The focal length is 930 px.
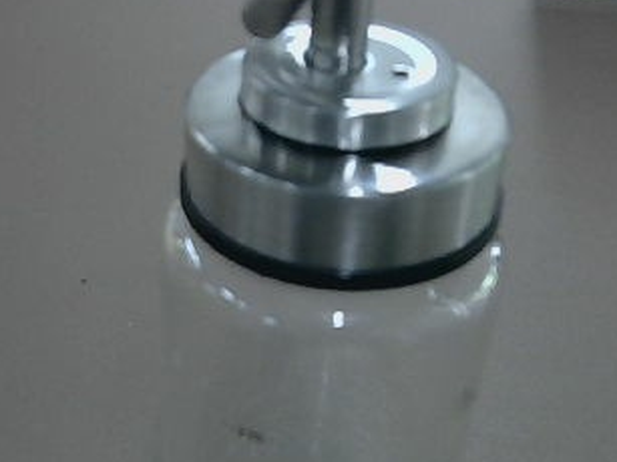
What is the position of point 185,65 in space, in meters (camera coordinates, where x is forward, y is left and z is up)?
(0.505, 0.067, 0.090)

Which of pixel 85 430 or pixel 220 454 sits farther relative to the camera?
pixel 85 430

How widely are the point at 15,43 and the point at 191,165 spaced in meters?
0.413

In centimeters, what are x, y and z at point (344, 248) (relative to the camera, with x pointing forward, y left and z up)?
(12.9, -0.5, -0.2)

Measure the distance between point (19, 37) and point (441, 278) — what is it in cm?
43.9

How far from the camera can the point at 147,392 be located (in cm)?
31.3

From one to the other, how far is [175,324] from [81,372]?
0.588 feet

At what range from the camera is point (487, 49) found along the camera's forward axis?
545mm

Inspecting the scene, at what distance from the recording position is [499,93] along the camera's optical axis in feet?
1.650

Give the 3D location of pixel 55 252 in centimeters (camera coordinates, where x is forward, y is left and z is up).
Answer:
(37.0, 10.2, -0.9)

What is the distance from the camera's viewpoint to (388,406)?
5.61 inches

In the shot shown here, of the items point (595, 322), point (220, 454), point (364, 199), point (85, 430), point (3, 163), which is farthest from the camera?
point (3, 163)

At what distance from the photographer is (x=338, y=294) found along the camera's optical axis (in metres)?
0.132

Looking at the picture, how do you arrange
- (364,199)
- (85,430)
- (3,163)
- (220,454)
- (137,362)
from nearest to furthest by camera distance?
1. (364,199)
2. (220,454)
3. (85,430)
4. (137,362)
5. (3,163)

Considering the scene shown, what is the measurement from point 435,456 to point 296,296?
1.77 inches

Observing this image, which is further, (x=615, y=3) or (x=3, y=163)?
(x=615, y=3)

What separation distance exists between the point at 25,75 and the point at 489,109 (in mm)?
387

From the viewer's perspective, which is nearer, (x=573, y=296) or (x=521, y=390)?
(x=521, y=390)

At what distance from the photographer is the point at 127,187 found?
1.344ft

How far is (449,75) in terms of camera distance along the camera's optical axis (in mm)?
142

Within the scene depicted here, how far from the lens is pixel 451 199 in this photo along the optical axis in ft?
0.435

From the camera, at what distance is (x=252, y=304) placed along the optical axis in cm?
13.6

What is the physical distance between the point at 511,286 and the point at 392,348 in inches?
9.70
